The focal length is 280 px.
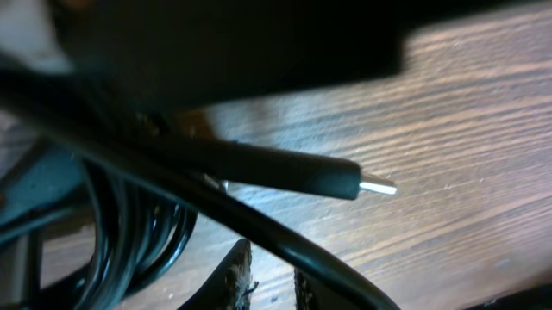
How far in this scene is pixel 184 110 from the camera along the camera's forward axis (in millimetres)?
78

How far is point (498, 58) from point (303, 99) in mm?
67

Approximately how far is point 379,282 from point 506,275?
15.4 cm

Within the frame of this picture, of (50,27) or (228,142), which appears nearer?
(50,27)

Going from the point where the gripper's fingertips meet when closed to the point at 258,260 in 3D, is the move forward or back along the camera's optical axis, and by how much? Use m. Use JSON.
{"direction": "forward", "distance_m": 0.043}

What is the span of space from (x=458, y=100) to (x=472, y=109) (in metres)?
0.010

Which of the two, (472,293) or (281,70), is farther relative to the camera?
(472,293)

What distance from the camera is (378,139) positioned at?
0.337 ft

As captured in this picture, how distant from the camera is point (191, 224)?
10.5 cm

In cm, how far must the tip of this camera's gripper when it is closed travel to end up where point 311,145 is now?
4.0

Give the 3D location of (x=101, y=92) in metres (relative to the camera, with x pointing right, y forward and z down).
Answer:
(-0.044, 0.070, -0.016)

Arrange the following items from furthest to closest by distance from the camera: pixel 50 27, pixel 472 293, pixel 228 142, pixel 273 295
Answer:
pixel 472 293 > pixel 273 295 > pixel 228 142 > pixel 50 27

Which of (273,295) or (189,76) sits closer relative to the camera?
(189,76)

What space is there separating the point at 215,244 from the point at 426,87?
0.102 m

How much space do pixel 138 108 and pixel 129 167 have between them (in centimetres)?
1.6

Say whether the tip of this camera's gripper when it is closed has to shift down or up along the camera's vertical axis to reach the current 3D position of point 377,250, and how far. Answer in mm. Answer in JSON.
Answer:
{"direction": "down", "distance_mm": 20}

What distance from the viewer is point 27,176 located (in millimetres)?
78

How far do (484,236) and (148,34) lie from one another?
22.1 centimetres

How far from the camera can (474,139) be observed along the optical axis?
116 mm

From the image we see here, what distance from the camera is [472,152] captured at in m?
0.121

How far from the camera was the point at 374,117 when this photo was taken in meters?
0.095

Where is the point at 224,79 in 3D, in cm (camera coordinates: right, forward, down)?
(-1.4, 7.5, -2.0)

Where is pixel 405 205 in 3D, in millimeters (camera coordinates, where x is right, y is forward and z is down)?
(63, 136, 24)

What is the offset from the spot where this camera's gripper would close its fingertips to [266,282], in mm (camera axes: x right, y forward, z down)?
(-5, 60, 37)

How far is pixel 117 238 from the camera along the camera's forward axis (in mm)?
93

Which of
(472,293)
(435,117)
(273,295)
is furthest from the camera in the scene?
(472,293)

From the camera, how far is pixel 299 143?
0.312 ft
